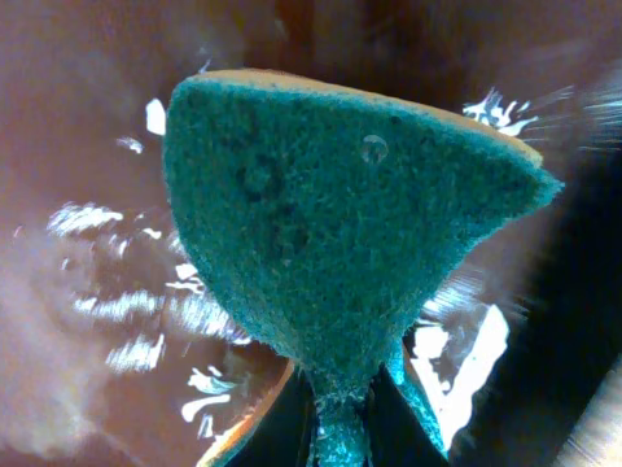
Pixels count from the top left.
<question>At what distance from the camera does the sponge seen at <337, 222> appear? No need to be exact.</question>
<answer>Roughly 71 mm.</answer>
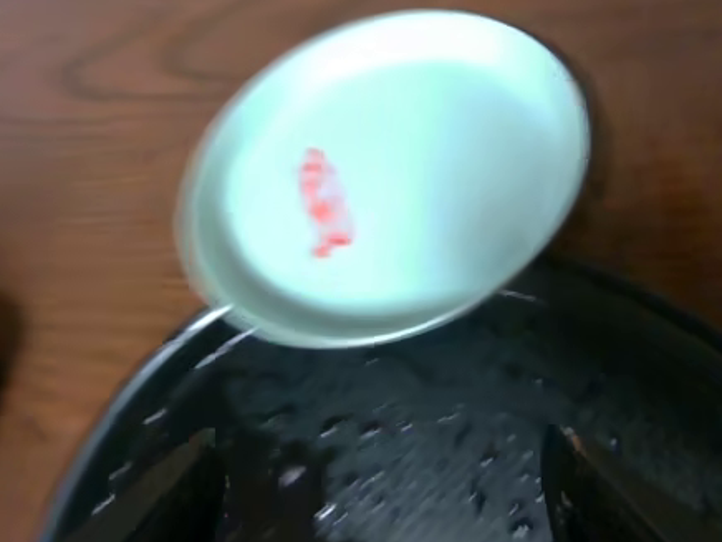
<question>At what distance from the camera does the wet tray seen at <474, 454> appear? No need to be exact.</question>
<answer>Roughly 222 mm.</answer>
